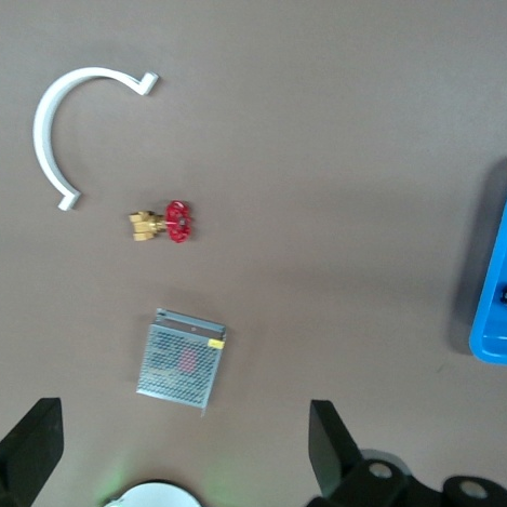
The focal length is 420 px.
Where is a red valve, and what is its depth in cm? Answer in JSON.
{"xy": [178, 221], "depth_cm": 50.1}
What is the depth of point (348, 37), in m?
0.465
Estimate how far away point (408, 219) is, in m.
0.521
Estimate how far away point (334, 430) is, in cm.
12.6
